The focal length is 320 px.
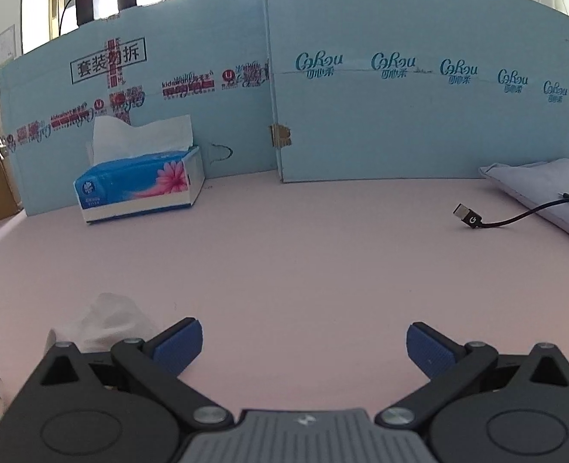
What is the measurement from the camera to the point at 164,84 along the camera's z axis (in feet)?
1.263

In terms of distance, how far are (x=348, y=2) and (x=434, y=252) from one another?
287mm

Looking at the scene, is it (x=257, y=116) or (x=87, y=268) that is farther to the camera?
(x=257, y=116)

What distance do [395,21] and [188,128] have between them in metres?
0.300

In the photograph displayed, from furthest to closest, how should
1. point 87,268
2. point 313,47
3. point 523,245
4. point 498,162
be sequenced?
point 498,162 → point 313,47 → point 87,268 → point 523,245

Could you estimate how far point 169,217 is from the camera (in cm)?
35.1

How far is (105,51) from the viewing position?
350 mm

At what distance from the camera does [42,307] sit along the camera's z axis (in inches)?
8.54

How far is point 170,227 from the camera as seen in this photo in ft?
1.073

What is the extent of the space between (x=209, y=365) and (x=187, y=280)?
0.090 meters

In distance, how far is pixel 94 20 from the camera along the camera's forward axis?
32.5cm

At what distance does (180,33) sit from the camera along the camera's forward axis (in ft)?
1.164

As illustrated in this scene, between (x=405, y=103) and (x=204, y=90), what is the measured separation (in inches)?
10.21

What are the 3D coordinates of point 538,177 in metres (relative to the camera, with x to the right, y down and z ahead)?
(0.297, -0.068, 0.285)

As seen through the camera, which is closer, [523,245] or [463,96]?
[523,245]

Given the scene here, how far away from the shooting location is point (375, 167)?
384mm

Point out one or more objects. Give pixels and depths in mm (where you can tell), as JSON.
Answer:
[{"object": "USB cable", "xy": [507, 220]}, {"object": "crumpled tissue", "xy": [108, 319]}, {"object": "blue tissue box", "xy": [140, 186], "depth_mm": 342}]

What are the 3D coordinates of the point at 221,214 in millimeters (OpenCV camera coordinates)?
(-69, -19, 344)
